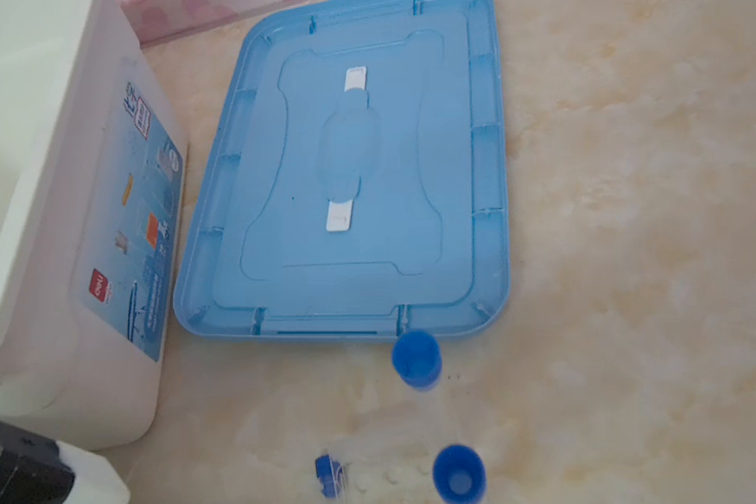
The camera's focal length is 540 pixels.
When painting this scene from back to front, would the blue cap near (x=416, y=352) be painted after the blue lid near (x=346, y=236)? yes
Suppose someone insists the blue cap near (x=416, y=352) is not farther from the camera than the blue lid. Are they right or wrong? right
